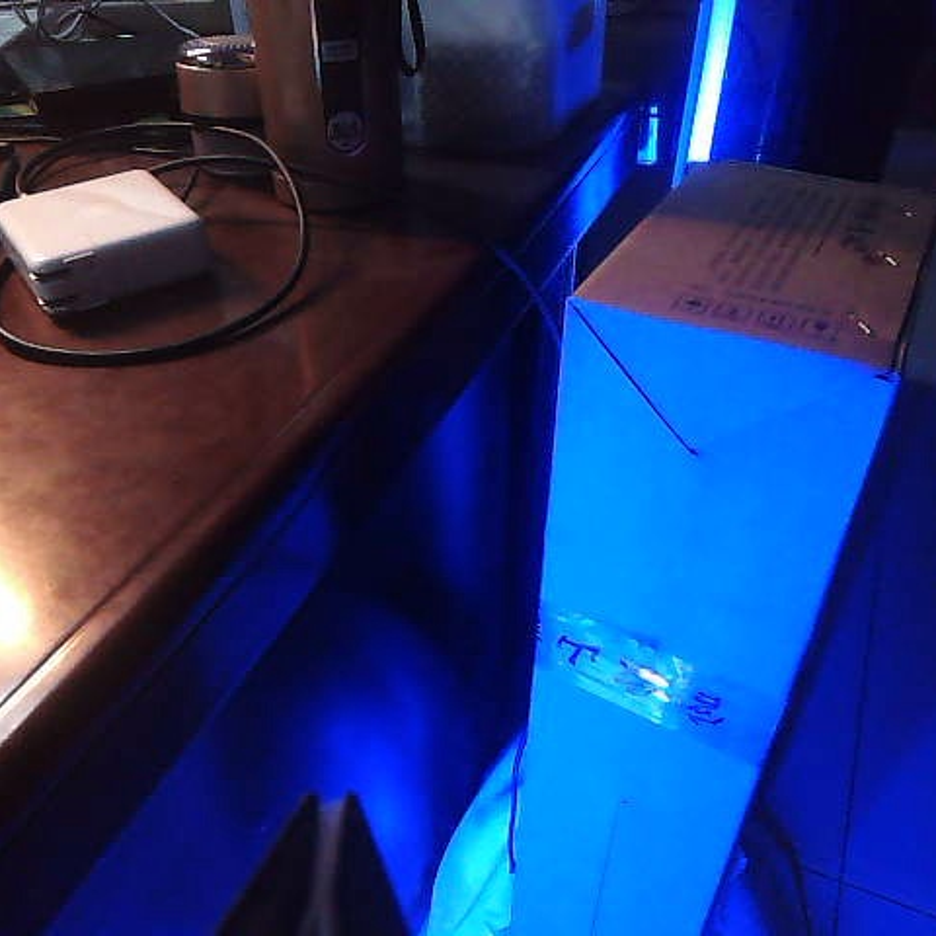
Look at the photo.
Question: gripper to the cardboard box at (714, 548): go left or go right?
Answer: right

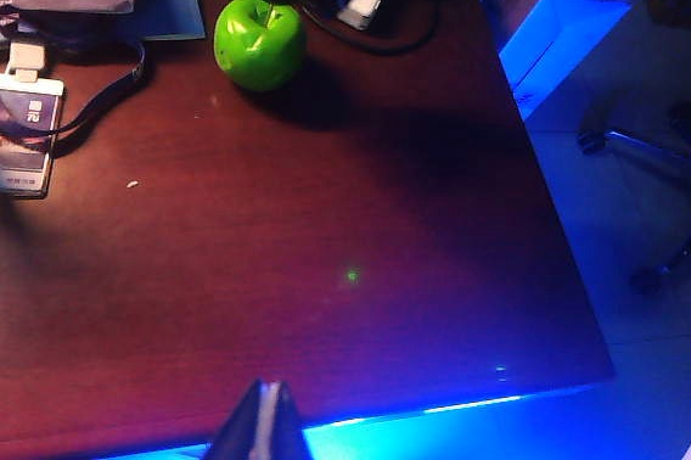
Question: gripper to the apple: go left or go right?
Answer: left

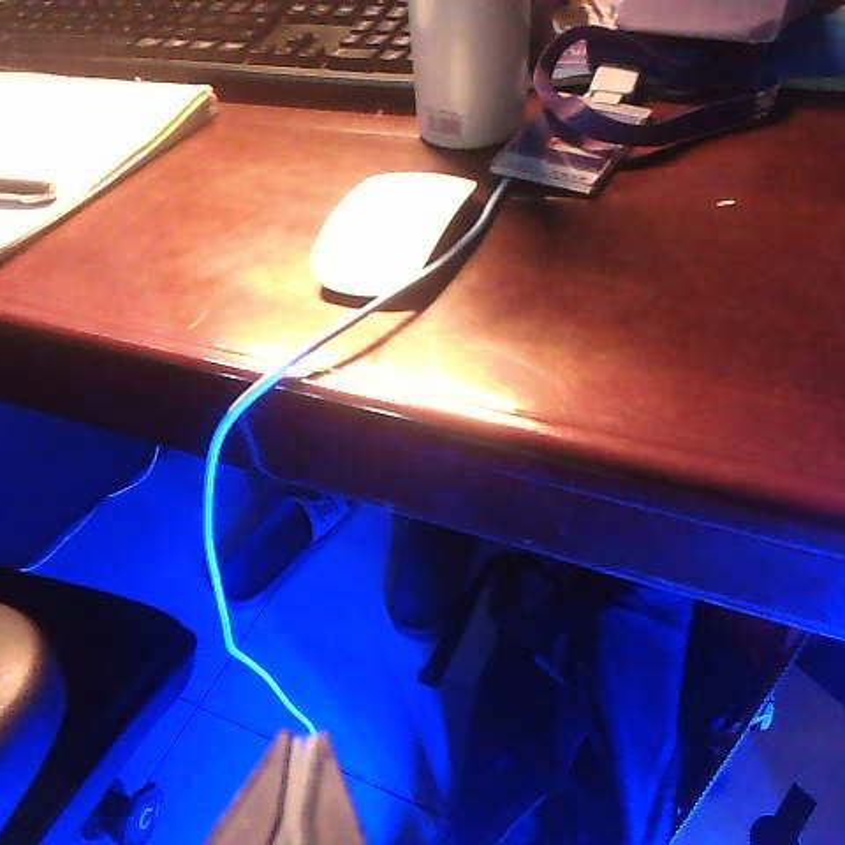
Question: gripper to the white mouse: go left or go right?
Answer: right

